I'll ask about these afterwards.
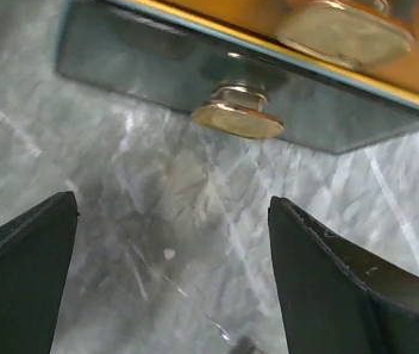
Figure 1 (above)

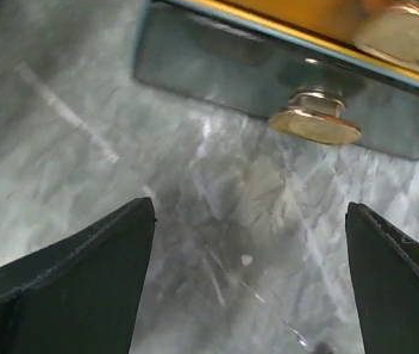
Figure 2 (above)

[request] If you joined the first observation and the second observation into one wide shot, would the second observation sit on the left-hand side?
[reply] yes
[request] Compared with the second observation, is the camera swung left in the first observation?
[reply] no
